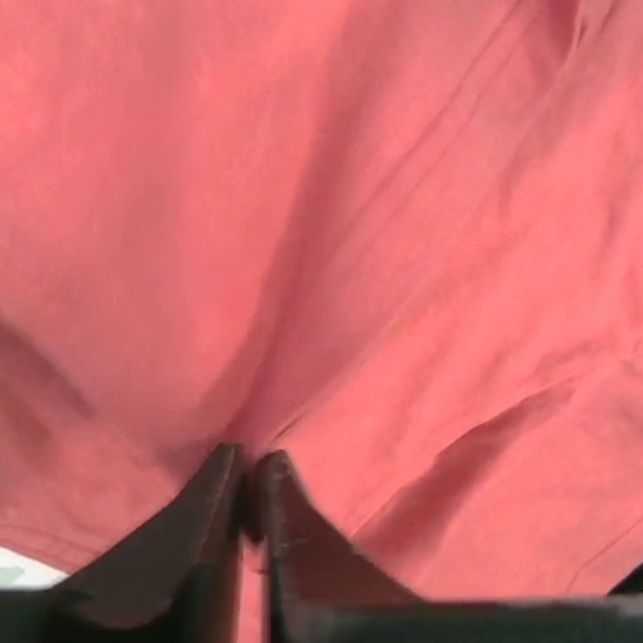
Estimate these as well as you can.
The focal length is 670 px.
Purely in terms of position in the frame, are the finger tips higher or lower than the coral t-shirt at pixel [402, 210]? lower
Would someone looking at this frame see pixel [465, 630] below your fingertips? yes
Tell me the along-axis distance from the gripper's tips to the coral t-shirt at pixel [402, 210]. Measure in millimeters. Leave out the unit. 86
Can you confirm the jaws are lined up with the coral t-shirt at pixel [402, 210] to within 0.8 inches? no
